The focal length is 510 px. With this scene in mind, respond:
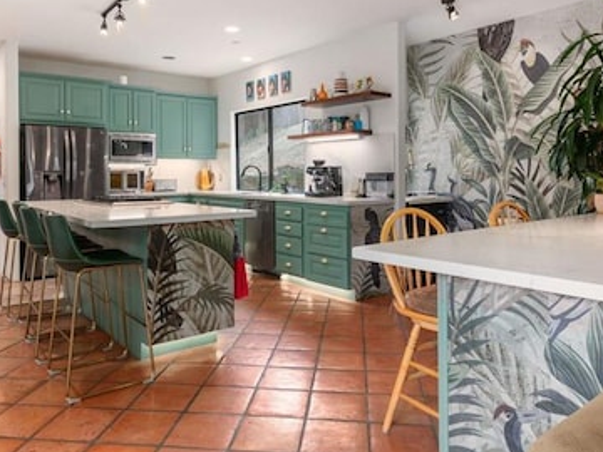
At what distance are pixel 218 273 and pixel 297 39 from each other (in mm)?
2963

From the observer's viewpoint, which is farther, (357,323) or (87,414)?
(357,323)

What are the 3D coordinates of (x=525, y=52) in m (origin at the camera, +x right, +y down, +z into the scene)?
(1.92, -1.49, 4.20)

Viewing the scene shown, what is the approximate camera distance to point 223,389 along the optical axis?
2.78m

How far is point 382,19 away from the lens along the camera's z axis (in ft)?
14.7

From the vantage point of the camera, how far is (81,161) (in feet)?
18.6

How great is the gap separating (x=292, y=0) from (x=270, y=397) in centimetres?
301

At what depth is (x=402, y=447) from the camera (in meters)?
2.20

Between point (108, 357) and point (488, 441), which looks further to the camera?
point (108, 357)

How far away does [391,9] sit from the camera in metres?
4.19

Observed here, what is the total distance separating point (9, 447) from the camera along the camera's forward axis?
7.27 feet

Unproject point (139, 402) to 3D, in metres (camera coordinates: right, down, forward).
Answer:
(-0.81, 0.87, 2.62)

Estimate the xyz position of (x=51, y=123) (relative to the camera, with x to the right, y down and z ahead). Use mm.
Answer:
(-2840, -1181, 5647)

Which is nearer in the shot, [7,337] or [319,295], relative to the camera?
[7,337]

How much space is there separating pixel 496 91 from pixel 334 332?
2566mm

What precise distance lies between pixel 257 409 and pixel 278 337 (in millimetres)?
1058

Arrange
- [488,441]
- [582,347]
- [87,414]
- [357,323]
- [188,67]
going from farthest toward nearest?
[188,67] → [357,323] → [87,414] → [488,441] → [582,347]

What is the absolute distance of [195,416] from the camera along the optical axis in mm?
2489

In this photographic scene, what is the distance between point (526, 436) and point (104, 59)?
604 cm

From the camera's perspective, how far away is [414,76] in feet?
16.6

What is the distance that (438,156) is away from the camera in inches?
193

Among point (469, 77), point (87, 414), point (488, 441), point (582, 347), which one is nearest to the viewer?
point (582, 347)

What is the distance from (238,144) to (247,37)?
78.8 inches
